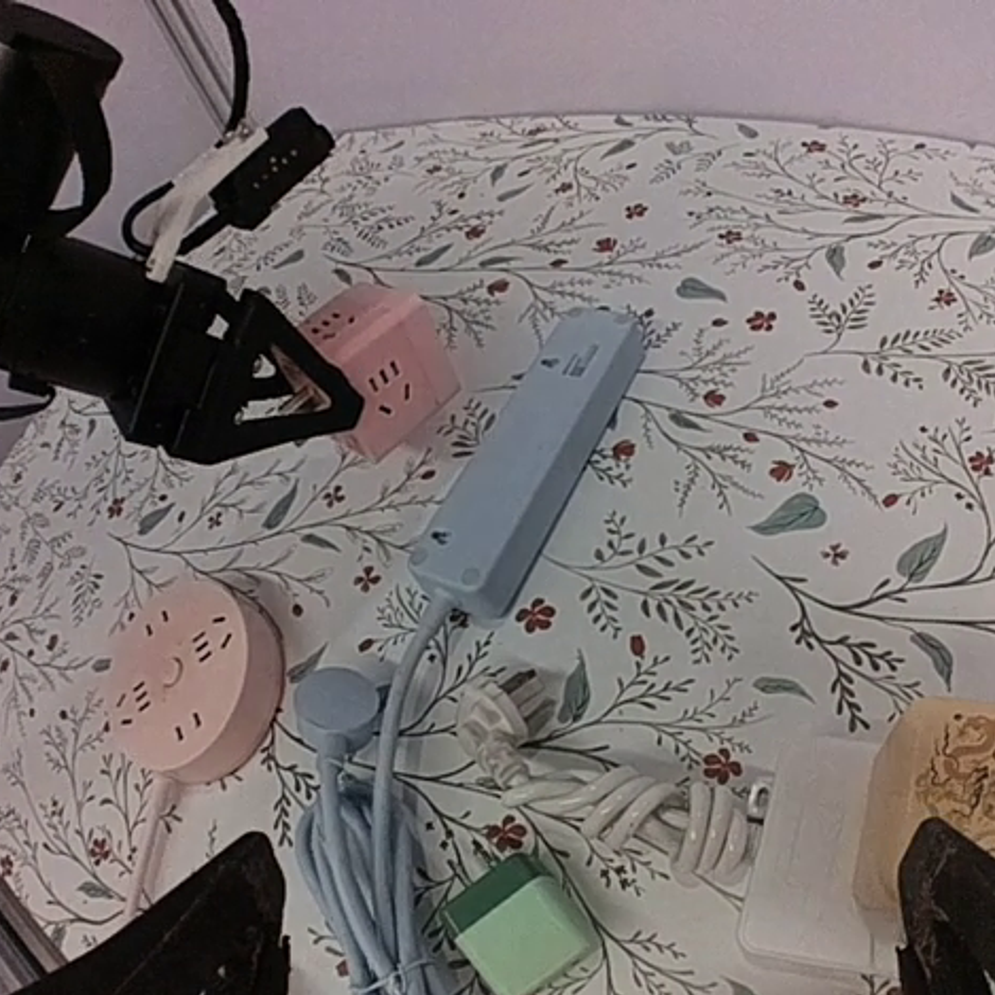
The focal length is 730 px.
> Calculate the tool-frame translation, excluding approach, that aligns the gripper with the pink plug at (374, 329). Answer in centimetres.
Move 9.1 cm to the left and 3.0 cm up.
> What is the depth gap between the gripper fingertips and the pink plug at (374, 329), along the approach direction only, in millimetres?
Close to 245 mm.
